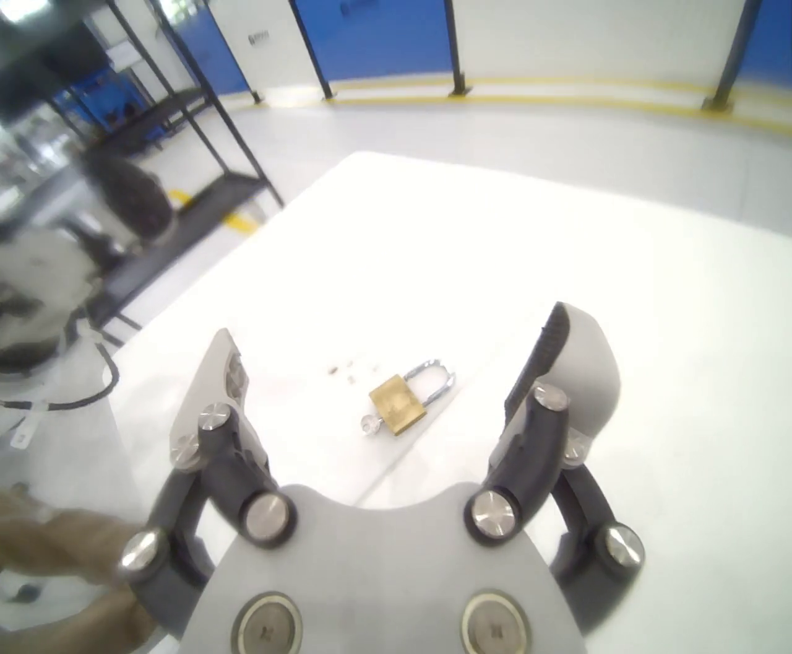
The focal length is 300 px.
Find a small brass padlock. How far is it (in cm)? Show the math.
Pixel: (400, 409)
Edges: (390, 378), (420, 418)
Size in pixels = √((420 - 390)² + (418 - 378)²) = 50 px
Physical size ≈ 4.5 cm
Distance from the camera = focal length × physical size / size in pixels = 300 × 4.5 / 50 = 27.0 cm
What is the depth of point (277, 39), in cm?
251.2
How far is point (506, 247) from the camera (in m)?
0.347
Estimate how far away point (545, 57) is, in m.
1.640
